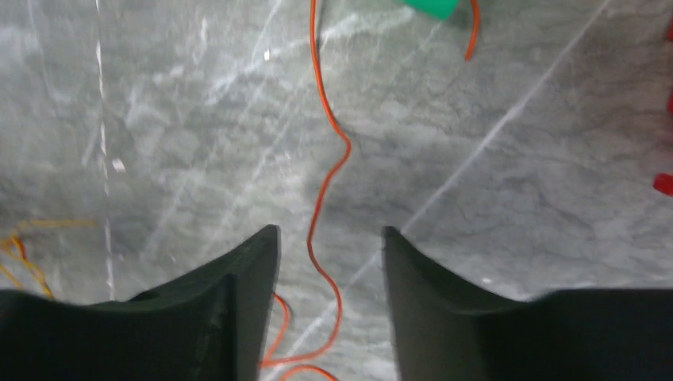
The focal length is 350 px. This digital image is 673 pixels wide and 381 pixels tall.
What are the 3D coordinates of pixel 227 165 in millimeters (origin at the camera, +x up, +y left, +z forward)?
(12, 58, 174)

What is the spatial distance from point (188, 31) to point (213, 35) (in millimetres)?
12

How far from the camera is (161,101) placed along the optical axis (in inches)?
6.60

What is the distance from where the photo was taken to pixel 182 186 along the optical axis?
0.599 ft

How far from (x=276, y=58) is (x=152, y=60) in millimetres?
62

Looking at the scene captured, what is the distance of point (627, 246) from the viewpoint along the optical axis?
0.498 ft

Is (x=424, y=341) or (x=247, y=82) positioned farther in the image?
(x=247, y=82)

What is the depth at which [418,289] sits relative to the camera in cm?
7.9

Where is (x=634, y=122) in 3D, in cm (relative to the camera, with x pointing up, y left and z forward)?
(2.6, -11.5, 13.4)

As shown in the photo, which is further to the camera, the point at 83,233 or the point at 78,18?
the point at 83,233

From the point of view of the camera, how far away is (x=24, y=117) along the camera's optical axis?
0.609 ft

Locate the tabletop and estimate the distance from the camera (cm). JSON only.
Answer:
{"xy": [516, 198], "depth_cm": 15.3}

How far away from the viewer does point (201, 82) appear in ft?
0.527

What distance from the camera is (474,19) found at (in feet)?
0.433

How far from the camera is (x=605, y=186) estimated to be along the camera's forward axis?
145 mm

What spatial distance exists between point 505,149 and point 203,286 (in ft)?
0.422

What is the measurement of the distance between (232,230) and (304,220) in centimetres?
4.2

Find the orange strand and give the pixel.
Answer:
[324, 182]
